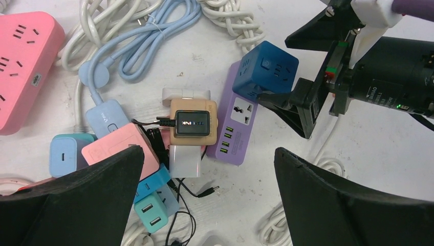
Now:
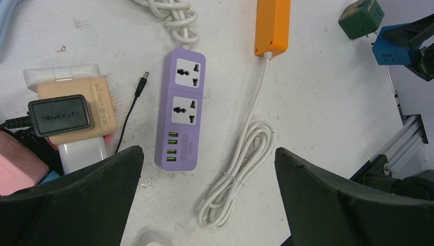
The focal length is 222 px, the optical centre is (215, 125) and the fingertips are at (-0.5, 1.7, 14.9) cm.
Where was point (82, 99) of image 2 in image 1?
[208, 114]
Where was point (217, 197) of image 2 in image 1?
[279, 221]
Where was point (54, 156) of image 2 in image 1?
[164, 153]
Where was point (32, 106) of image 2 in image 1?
[177, 114]
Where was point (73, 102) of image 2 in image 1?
[202, 115]
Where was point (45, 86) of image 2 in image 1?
[177, 101]
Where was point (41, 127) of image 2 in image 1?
[179, 129]
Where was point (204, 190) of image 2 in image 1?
[268, 212]
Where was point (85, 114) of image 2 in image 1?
[207, 125]
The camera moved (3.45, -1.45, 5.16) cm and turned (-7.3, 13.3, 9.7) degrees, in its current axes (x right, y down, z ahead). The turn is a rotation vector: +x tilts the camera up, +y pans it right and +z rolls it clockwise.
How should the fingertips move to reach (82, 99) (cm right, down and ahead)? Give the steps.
Same point in image 1: (208, 114)
Lens distortion: small
With the camera's turn undone = (208, 114) rotated by (7.3, -13.3, -9.7) degrees = (150, 90)
Shift in x = 150 - 82 = 68 px
Pixels from centre = 150 - 215 = -65 px
Depth = (focal length * move right - pixels from centre * move ahead) / shift = (222 * 3.45 - (-65) * 5.16) / 68 = (765.9 - (-335.4)) / 68 = 1101.3 / 68 = 16.2 cm
Right of the camera = (x - centre x) * depth / focal length = (82 - 215) * 16.2 / 222 = -9.7 cm
Down from the camera = (y - centre y) * depth / focal length = (99 - 125) * 16.2 / 222 = -1.9 cm
Offset = (right, down, depth) - fingertips = (-9.7, -1.9, 16.2) - (-0.5, 1.7, 14.9) = (-9.2, -3.6, 1.3) cm
Between the fingers? no
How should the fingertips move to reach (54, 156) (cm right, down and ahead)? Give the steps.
Same point in image 1: (164, 153)
Lens distortion: small
With the camera's turn undone = (164, 153) rotated by (7.3, -13.3, -9.7) degrees = (110, 139)
Shift in x = 110 - 54 = 56 px
Pixels from centre = 110 - 215 = -105 px
Depth = (focal length * move right - pixels from centre * move ahead) / shift = (222 * 3.45 - (-105) * 5.16) / 56 = (765.9 - (-541.8)) / 56 = 1307.7 / 56 = 23.4 cm
Right of the camera ≈ -17.2 cm
Down from the camera ≈ 3.2 cm
Offset = (right, down, depth) - fingertips = (-17.2, 3.2, 23.4) - (-0.5, 1.7, 14.9) = (-16.7, 1.5, 8.5) cm
Between the fingers? no
